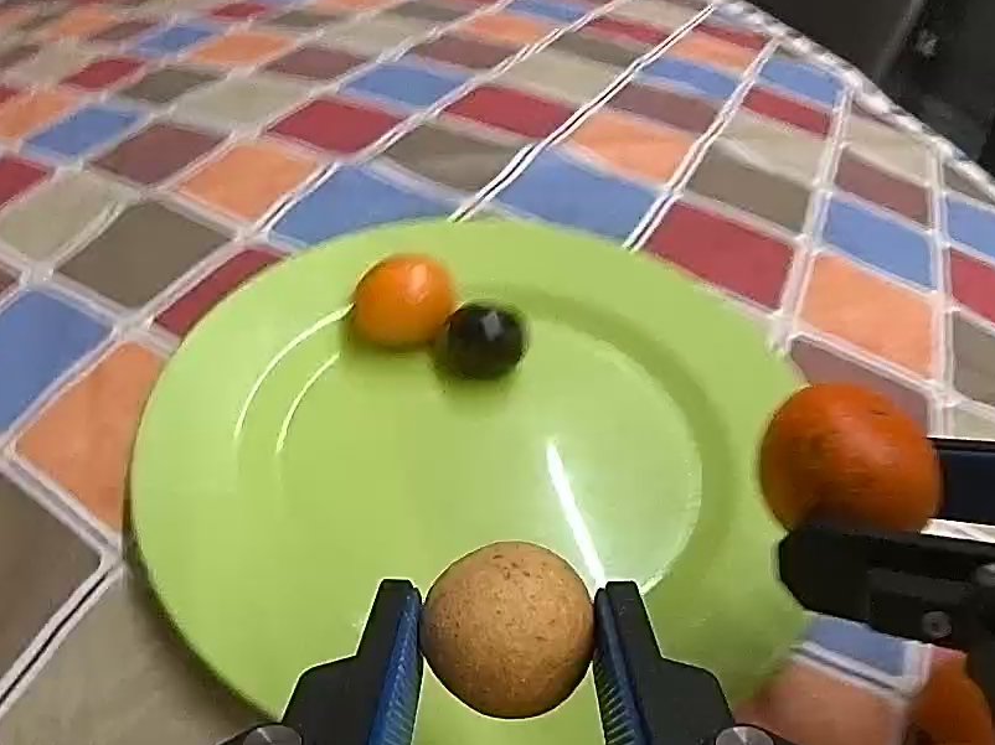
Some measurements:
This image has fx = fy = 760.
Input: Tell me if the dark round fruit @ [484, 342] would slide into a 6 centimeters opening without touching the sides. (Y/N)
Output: Y.
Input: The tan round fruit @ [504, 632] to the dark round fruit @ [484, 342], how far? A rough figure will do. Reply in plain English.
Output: The estimated distance from the dark round fruit @ [484, 342] to the tan round fruit @ [504, 632] is 16 centimeters.
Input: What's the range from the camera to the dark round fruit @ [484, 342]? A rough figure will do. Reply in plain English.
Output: The dark round fruit @ [484, 342] lies at roughly 25 centimeters from the camera.
